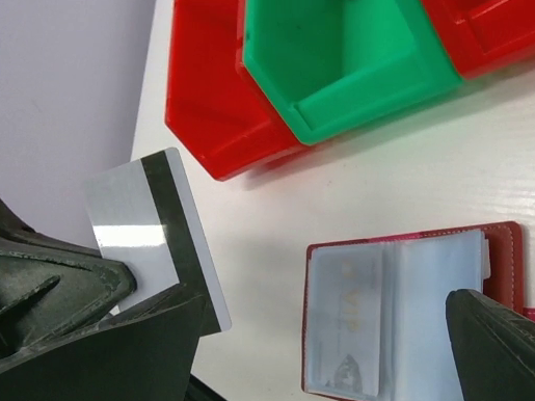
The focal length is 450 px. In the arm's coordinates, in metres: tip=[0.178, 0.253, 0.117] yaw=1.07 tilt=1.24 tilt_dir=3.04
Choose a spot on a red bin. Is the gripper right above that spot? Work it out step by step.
Red bin: at (493, 28)
Where the gripper would land: (493, 310)
Gap right in the picture ≈ 0.031 m
Gap up in the picture ≈ 0.121 m
Picture right, in the arm's axes = (cos(yaw), sin(yaw)) = (cos(1.07), sin(1.07)) = (0.480, 0.877)
Picture up, in the arm's axes = (-sin(yaw), cos(yaw)) = (-0.877, 0.480)
Move = gap right · picture right + gap up · picture up = 0.031 · (0.480, 0.877) + 0.121 · (-0.877, 0.480) = (-0.091, 0.085) m
New position = tip + move = (0.178, 0.253) + (-0.091, 0.085) = (0.087, 0.338) m
Length of the move = √((-0.091)² + 0.085²) = 0.125 m
Lined up (within 0.02 m)? 0.125 ≥ 0.02, so no
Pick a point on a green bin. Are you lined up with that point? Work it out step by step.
Green bin: at (380, 70)
Where the gripper would land: (493, 310)
Gap right in the picture ≈ -0.030 m
Gap up in the picture ≈ 0.125 m
Picture right, in the arm's axes = (cos(yaw), sin(yaw)) = (cos(1.07), sin(1.07)) = (0.480, 0.877)
Picture up, in the arm's axes = (-sin(yaw), cos(yaw)) = (-0.877, 0.480)
Move = gap right · picture right + gap up · picture up = -0.030 · (0.480, 0.877) + 0.125 · (-0.877, 0.480) = (-0.124, 0.034) m
New position = tip + move = (0.178, 0.253) + (-0.124, 0.034) = (0.054, 0.287) m
Length of the move = √((-0.124)² + 0.034²) = 0.129 m
Lined up (within 0.02 m)? 0.129 ≥ 0.02, so no
